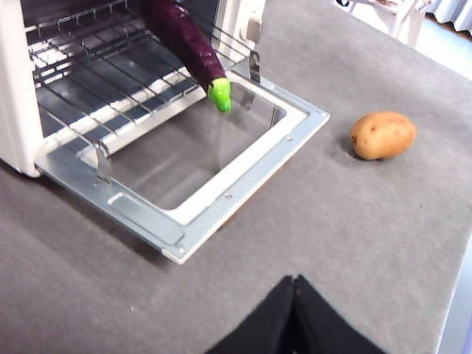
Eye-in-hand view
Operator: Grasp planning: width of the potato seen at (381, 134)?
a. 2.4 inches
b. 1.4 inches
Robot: a
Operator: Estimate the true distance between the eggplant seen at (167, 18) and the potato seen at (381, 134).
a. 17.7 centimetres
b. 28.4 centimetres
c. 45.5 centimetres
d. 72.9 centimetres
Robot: b
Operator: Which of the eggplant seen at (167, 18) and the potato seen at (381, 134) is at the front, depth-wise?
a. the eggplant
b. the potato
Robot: a
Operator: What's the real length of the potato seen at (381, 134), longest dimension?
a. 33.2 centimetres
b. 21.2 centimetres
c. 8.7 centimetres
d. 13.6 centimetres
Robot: c
